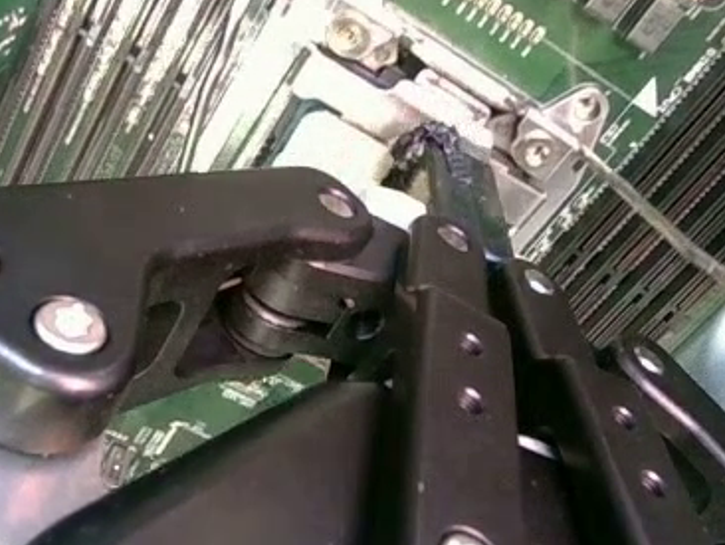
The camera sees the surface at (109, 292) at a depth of 7.9 centimeters.
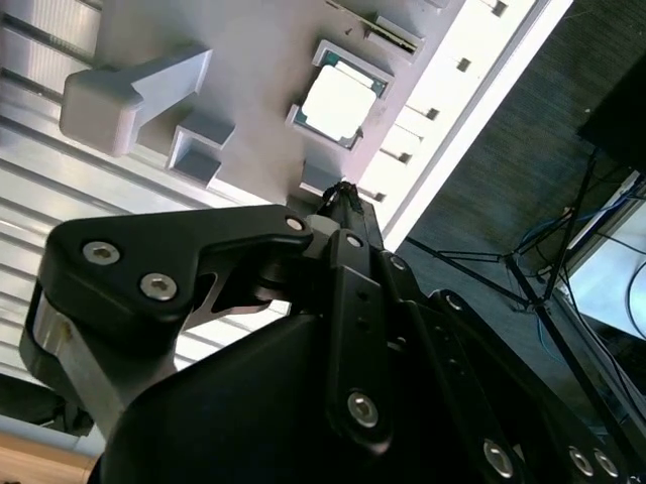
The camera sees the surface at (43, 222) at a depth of 36.9 centimeters.
